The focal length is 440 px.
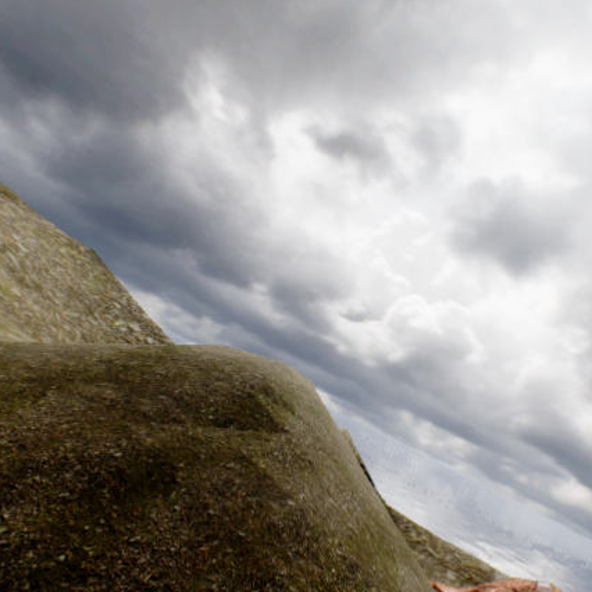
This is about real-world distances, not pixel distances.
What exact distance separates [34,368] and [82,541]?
435 centimetres

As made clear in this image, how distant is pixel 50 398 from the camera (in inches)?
306

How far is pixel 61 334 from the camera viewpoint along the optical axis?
28854 millimetres

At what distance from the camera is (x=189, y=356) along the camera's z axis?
9955mm

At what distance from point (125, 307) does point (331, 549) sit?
36.4 metres

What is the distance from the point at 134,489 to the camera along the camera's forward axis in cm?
622

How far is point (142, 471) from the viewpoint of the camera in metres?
6.50

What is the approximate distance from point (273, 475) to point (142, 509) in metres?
2.00

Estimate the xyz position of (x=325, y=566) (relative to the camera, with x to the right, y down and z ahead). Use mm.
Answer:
(440, 3830, 6206)

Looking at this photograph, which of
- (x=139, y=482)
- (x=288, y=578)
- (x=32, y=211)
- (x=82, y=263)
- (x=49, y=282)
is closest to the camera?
(x=288, y=578)

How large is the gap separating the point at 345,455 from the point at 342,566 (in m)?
3.32

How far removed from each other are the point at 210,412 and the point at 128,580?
322 cm

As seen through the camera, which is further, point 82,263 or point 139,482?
point 82,263

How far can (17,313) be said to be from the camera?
82.3ft

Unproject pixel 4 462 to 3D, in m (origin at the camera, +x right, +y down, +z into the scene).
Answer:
(-3.86, 2.23, 6.22)

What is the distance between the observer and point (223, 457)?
711 cm

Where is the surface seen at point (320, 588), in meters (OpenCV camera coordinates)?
(0.34, 3.91, 5.86)

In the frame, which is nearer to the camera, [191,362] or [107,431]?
[107,431]

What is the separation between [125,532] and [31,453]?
1889 millimetres

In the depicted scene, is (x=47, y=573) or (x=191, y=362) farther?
(x=191, y=362)

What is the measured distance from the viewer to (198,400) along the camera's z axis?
8.28 meters

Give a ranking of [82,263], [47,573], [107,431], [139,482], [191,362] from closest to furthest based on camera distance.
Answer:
1. [47,573]
2. [139,482]
3. [107,431]
4. [191,362]
5. [82,263]

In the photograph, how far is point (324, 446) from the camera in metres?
8.76
